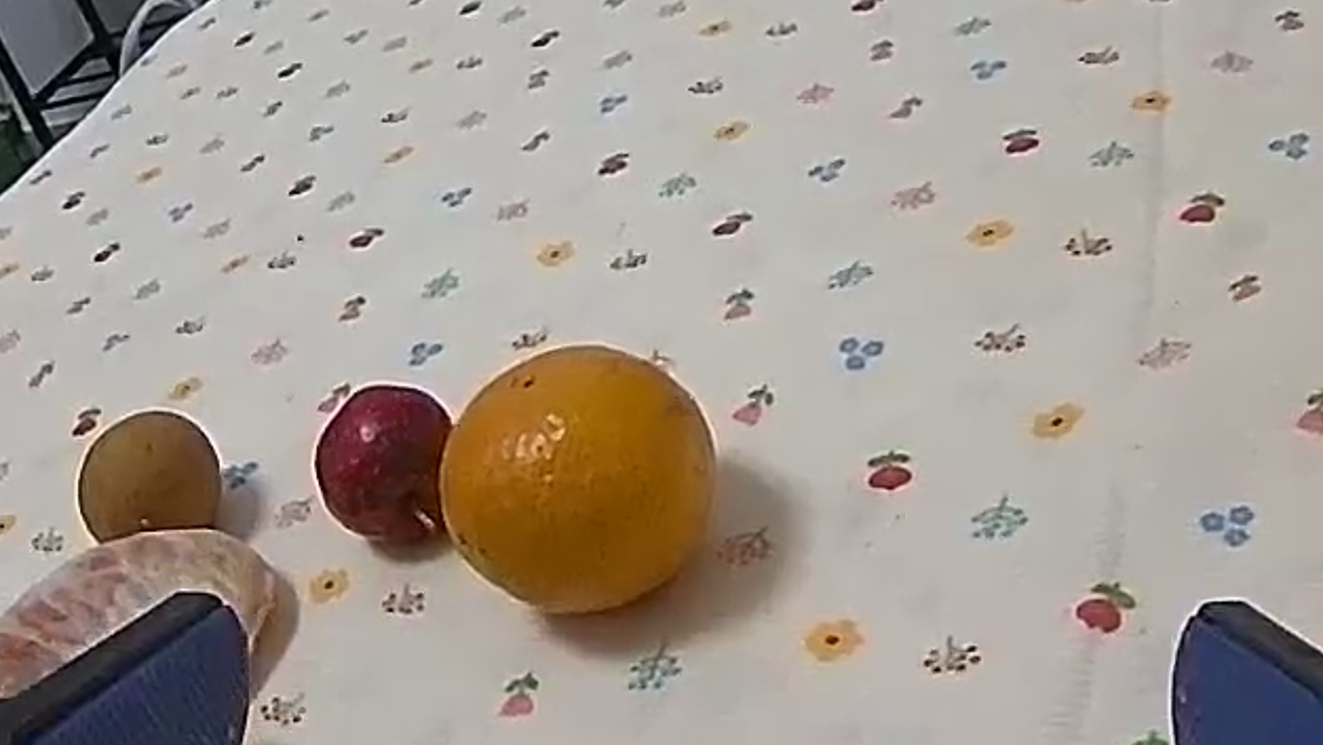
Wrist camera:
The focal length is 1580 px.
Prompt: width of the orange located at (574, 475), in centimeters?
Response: roughly 3.8 centimeters

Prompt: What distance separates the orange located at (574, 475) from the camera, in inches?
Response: 8.2 inches.

